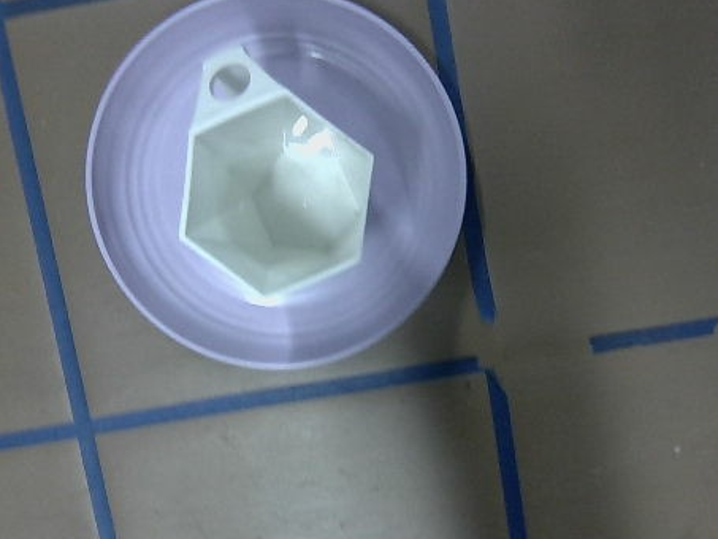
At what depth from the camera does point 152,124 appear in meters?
0.403

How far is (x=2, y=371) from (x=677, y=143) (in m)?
0.404

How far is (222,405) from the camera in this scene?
0.426 metres

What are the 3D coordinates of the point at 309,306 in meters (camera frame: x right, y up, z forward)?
(-0.027, -0.021, 0.411)

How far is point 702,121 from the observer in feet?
1.301

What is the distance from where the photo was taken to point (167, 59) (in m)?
0.393

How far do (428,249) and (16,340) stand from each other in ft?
0.797

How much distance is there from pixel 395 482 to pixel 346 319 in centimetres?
10.2

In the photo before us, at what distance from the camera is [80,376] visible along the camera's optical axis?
429 millimetres

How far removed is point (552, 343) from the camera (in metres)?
0.411

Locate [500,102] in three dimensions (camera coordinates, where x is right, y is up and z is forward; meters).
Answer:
(0.077, 0.091, 0.401)

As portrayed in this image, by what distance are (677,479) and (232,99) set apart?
0.322m

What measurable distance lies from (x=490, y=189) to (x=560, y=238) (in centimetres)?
4.8

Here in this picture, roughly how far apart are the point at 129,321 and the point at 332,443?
0.136m

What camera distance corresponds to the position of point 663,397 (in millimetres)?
410

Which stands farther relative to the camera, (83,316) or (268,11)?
(83,316)

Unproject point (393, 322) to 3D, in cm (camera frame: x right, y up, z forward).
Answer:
(1.9, -2.8, 39.0)

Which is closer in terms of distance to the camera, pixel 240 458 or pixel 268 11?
pixel 268 11

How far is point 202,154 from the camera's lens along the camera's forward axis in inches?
12.67

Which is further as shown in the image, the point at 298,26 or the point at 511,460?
the point at 511,460

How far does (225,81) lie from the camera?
1.063 feet
